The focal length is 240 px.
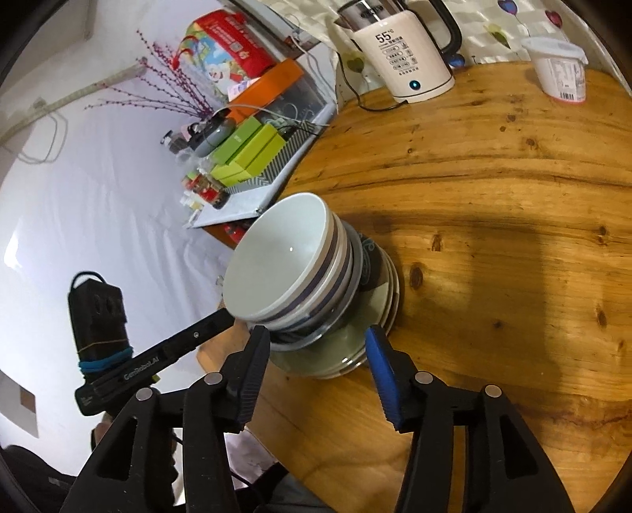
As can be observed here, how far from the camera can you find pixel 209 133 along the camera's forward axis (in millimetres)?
534

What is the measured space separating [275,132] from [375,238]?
1.570 feet

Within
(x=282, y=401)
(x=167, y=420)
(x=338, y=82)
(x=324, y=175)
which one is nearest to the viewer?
(x=167, y=420)

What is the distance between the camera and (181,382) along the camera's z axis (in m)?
1.023

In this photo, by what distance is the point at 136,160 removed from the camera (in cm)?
82.4

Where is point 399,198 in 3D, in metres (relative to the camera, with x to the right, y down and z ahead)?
(0.098, -0.082, 0.264)

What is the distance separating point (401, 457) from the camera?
129 millimetres

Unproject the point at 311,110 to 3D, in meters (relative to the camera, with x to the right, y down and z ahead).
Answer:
(-0.013, -0.502, 0.658)

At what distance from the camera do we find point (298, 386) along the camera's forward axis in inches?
8.75

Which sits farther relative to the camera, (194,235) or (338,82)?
(194,235)

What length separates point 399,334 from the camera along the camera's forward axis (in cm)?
18.7

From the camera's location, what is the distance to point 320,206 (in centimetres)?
16.9

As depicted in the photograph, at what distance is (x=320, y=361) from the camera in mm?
183

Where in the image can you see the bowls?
(284, 257)

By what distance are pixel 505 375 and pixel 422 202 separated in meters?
0.191

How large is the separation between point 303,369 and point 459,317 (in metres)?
0.131

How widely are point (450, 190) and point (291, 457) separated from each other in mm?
314

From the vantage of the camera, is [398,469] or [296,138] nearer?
[398,469]
